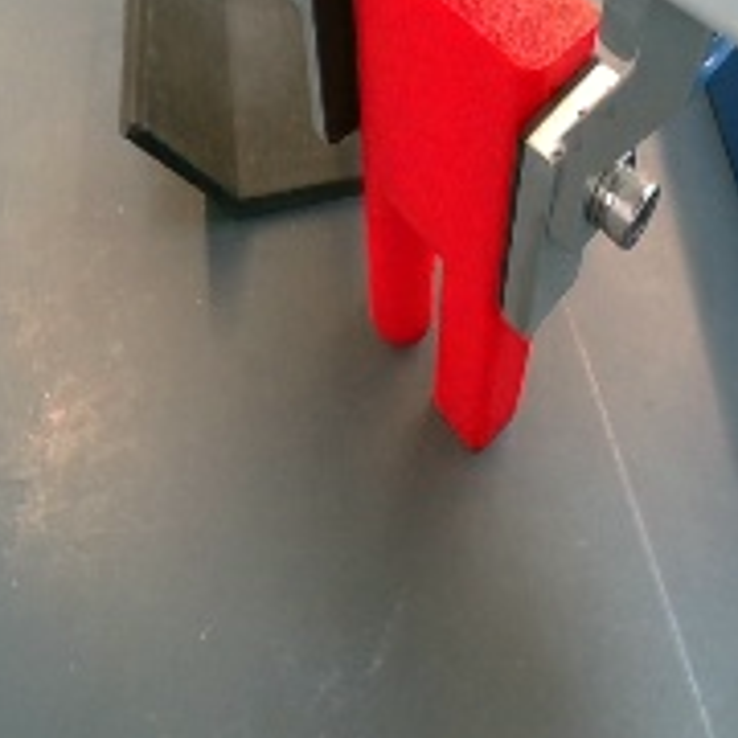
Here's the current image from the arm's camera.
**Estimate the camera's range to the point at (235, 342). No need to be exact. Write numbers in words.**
twenty centimetres

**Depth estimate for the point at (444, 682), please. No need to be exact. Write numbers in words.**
sixteen centimetres

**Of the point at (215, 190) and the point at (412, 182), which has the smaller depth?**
the point at (412, 182)

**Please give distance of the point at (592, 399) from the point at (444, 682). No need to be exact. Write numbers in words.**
eight centimetres

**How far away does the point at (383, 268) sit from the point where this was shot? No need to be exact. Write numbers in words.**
eighteen centimetres

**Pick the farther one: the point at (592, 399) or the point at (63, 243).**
the point at (63, 243)

